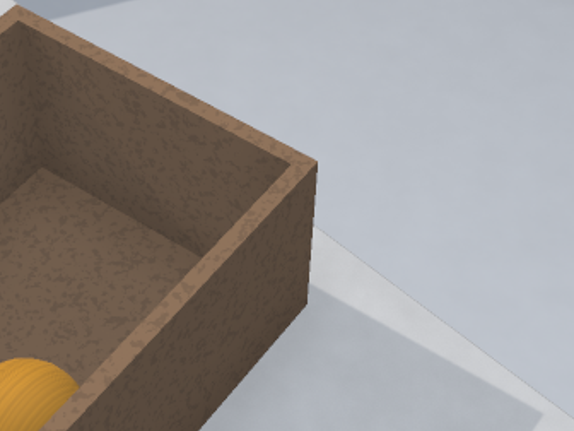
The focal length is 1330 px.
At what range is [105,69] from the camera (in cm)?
71.5

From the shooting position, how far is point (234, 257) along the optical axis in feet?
2.091

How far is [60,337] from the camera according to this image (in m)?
0.739

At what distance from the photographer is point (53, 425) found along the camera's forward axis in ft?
1.859

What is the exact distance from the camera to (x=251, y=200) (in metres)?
0.713

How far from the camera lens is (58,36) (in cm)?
72.7

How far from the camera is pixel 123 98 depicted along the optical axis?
0.722 metres

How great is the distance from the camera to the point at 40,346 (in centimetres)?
73.5
